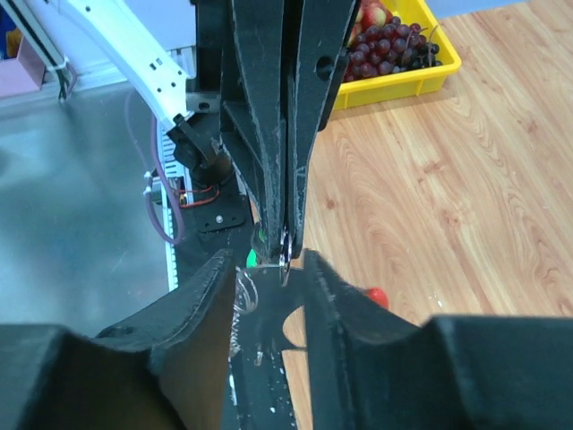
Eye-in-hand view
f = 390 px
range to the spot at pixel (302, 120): 157 millimeters
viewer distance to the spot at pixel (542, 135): 614 millimeters
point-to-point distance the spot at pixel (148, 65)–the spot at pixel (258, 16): 348 millimeters
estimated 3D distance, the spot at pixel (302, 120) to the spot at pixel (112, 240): 480 millimeters
